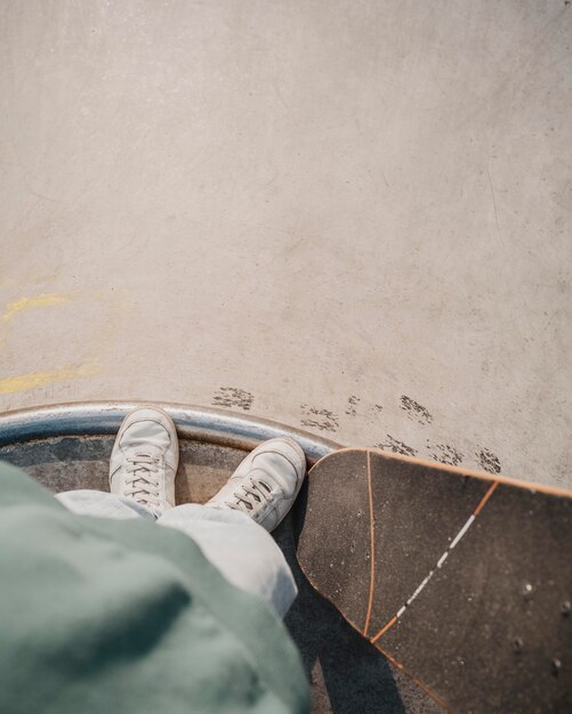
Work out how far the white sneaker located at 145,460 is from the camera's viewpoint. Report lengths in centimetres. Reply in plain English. The depth of the white sneaker located at 145,460 is 118.4 cm.
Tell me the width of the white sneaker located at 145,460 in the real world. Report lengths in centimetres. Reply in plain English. The breadth of the white sneaker located at 145,460 is about 11.5 cm.
